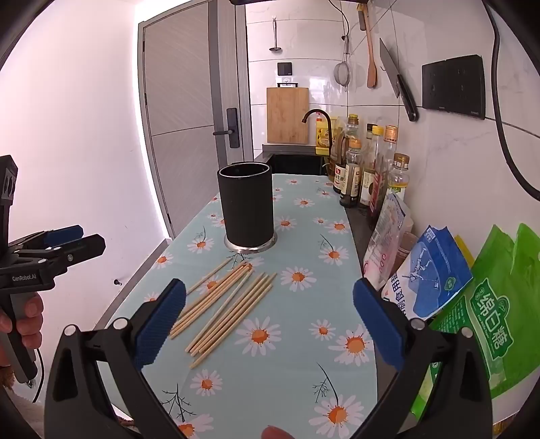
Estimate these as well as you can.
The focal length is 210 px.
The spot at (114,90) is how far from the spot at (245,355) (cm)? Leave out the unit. 177.6
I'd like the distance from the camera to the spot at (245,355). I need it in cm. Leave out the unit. 23.7
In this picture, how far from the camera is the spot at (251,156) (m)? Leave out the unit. 1.345
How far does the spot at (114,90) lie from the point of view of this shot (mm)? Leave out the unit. 971
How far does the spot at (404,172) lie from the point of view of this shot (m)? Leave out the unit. 0.329
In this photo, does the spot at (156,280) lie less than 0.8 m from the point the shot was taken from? Yep
